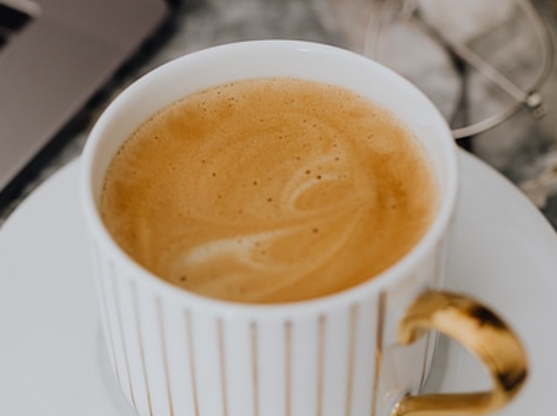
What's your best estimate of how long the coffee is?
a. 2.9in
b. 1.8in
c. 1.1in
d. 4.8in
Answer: a.
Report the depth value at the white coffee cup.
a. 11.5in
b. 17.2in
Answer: a.
